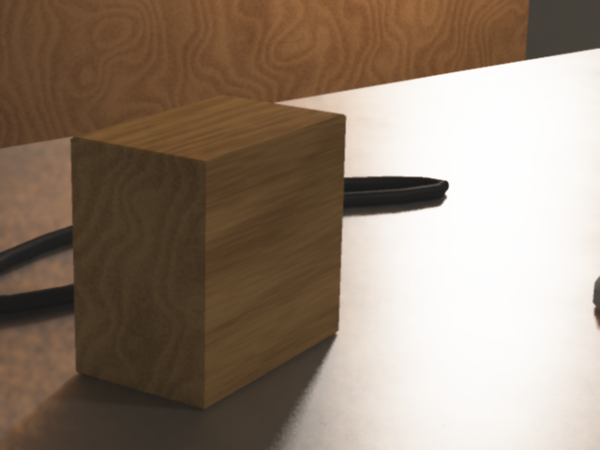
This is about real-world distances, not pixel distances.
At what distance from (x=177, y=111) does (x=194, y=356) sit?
2.72 inches

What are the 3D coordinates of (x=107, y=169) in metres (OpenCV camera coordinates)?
(-0.045, -0.013, 0.331)

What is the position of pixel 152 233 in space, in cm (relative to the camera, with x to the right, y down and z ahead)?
(-3.4, 0.2, 32.8)

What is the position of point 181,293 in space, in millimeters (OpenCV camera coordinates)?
(-27, 16, 328)

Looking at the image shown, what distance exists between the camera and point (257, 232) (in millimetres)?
339

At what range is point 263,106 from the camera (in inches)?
14.65

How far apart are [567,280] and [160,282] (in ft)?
0.494

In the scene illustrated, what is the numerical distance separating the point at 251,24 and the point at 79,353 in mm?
677

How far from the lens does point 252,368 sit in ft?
1.142

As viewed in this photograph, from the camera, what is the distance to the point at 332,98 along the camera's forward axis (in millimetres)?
677

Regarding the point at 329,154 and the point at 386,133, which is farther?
the point at 386,133

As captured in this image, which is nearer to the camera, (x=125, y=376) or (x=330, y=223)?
(x=125, y=376)

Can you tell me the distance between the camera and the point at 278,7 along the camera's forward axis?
101.9cm

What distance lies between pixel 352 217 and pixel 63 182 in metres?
0.111

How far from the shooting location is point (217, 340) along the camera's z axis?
1.090 ft

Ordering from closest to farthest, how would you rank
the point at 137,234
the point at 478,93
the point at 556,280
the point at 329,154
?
the point at 137,234
the point at 329,154
the point at 556,280
the point at 478,93

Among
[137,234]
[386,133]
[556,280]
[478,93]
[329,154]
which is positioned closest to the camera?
[137,234]

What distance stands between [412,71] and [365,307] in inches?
29.38

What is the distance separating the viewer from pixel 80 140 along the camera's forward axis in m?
0.333

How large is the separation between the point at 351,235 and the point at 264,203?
0.131 metres

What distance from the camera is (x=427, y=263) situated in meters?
0.442

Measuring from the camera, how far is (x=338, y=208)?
1.218 ft

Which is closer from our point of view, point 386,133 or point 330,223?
point 330,223
